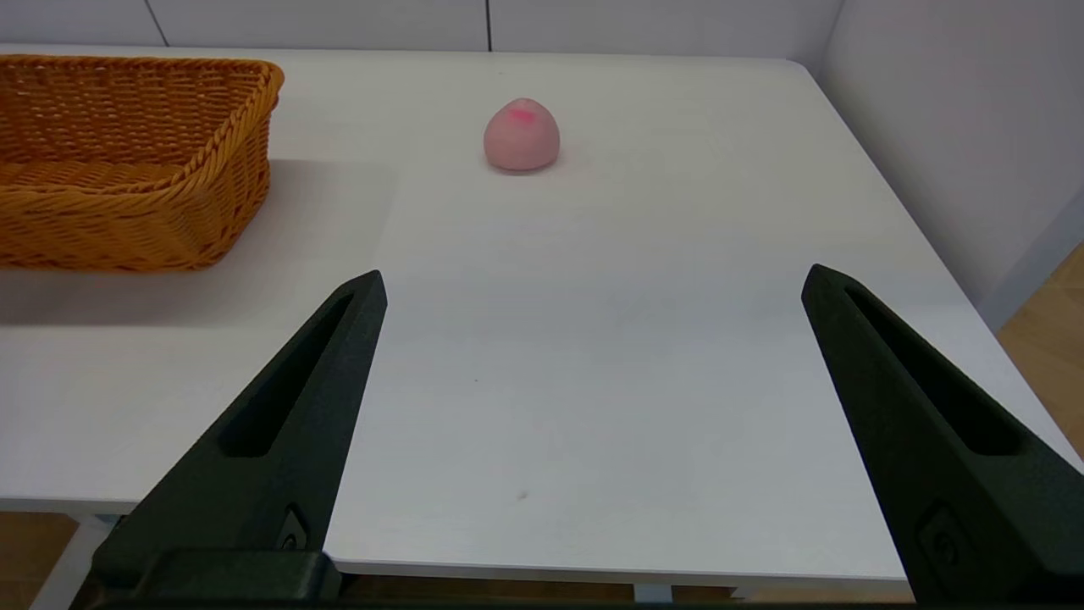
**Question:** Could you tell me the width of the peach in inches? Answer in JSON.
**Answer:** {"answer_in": 2.5}

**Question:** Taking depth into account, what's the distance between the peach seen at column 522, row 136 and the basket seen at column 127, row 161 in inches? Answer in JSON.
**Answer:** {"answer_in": 13.7}

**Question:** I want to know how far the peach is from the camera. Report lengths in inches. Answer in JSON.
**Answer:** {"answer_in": 17.7}

